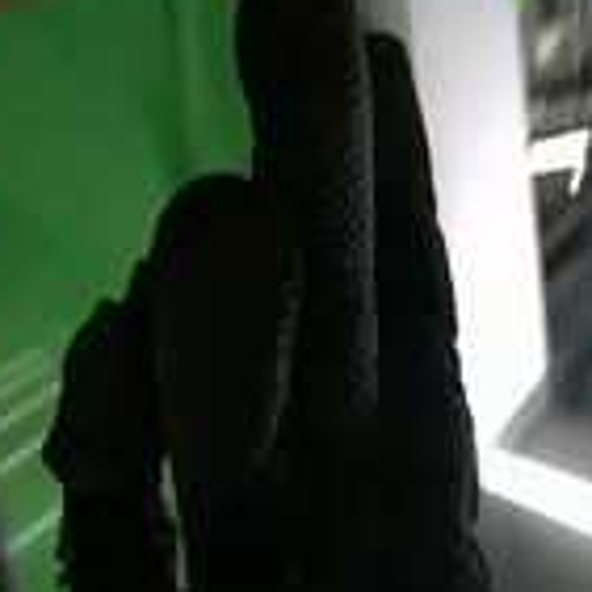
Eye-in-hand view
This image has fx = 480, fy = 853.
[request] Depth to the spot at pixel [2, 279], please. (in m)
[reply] 1.013
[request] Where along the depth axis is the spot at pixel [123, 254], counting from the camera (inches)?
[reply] 46.1
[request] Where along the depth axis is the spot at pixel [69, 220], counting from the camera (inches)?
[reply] 43.0
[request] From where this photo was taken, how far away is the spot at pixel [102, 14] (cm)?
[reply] 115.2
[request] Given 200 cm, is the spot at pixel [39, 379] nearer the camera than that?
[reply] Yes
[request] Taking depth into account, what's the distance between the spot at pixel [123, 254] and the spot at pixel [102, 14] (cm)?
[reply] 32.7
